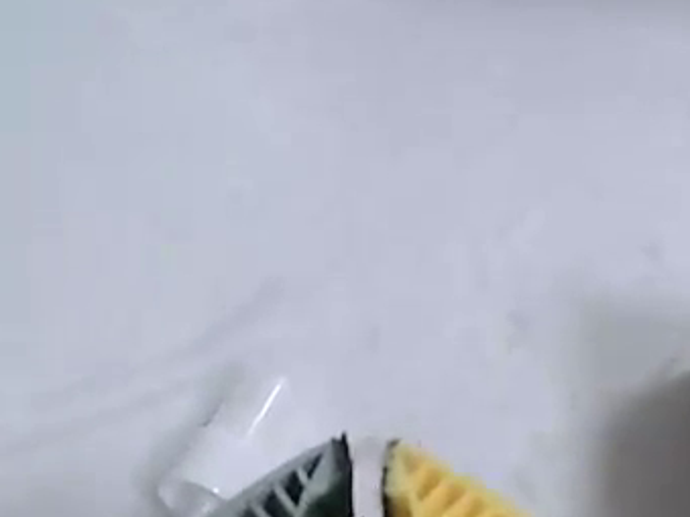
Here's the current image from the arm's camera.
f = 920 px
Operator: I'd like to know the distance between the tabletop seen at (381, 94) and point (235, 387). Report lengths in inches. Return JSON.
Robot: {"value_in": 5.7}
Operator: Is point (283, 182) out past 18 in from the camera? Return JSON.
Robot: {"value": false}
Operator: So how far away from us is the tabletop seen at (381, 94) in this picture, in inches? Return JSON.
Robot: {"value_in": 14.1}
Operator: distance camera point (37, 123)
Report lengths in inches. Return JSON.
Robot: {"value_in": 13.5}
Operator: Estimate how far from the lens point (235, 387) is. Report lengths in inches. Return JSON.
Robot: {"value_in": 10.3}
